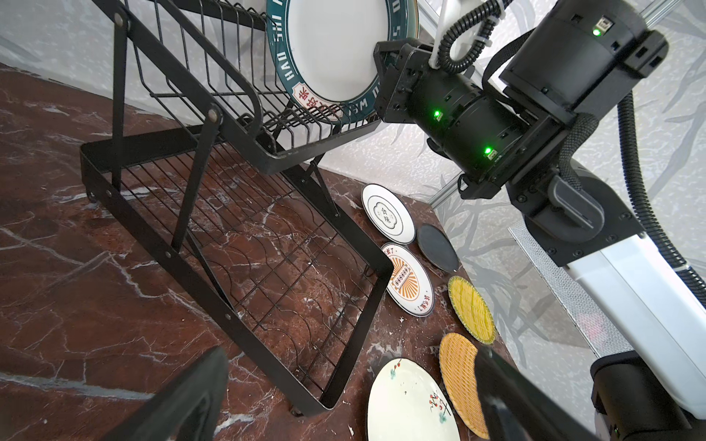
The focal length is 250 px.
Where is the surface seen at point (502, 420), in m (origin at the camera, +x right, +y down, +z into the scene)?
(0.048, 0.060, 0.079)

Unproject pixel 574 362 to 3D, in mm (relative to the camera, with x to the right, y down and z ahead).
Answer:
(584, 353, 648)

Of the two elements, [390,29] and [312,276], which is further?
[312,276]

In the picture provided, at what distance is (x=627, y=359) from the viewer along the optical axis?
0.925 ft

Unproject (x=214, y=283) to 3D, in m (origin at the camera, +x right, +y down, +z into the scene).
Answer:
(-0.154, 0.067, 0.278)

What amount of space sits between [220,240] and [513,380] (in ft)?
1.333

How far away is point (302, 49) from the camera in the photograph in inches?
14.20

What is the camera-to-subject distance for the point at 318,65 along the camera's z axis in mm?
367

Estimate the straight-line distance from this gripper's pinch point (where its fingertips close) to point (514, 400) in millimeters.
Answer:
53

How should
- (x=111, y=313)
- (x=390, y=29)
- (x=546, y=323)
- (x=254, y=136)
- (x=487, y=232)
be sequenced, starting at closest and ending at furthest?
(x=254, y=136)
(x=111, y=313)
(x=390, y=29)
(x=546, y=323)
(x=487, y=232)

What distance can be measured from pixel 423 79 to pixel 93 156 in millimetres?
386

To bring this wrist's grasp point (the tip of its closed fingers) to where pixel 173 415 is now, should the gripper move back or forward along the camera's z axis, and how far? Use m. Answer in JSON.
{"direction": "back", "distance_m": 0.027}

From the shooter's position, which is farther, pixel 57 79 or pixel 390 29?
pixel 57 79

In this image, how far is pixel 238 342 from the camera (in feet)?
0.969

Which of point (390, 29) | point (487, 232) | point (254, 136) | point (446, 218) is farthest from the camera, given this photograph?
point (446, 218)

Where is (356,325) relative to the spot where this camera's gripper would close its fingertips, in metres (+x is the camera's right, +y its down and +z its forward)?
(0.009, 0.119, 0.330)

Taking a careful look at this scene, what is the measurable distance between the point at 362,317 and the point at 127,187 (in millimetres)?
400

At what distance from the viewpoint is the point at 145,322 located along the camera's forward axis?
0.282m

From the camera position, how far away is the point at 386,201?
763 millimetres

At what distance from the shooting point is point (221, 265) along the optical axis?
0.368 m

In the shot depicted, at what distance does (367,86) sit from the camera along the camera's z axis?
12.63 inches

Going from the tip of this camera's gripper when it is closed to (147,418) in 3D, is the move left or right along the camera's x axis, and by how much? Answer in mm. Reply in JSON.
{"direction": "left", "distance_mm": 52}

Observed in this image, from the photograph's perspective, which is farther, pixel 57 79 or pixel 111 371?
pixel 57 79

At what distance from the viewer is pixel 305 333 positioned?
38.8 centimetres

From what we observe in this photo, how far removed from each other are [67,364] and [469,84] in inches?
17.36

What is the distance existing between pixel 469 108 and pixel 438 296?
54.9 centimetres

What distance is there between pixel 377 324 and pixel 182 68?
458 mm
